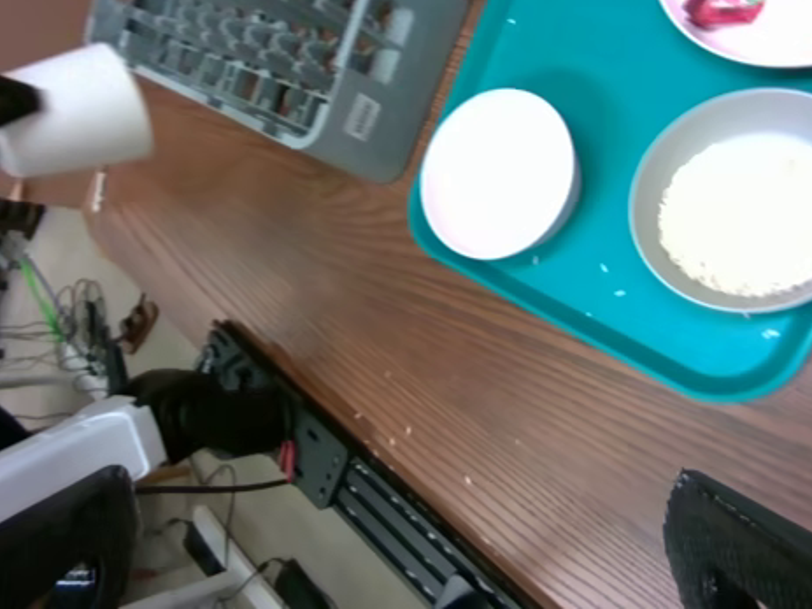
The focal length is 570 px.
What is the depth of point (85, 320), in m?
2.780
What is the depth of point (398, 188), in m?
0.516
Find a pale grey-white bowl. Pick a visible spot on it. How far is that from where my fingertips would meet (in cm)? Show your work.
Where the fingertips would meet: pixel (397, 499), depth ≈ 9.5 cm
Pale grey-white bowl: pixel (786, 111), depth ≈ 30.6 cm
Forward = object depth − fingertip depth = 30.6 − 9.5 = 21.1 cm
Right of the fingertips ≈ 21.1 cm
Down from the fingertips ≈ -13.2 cm
Distance = √(forward² + right² + down²) = √(21.1² + 21.1² + (-13.2)²) = 32.6 cm
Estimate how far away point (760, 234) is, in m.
0.328
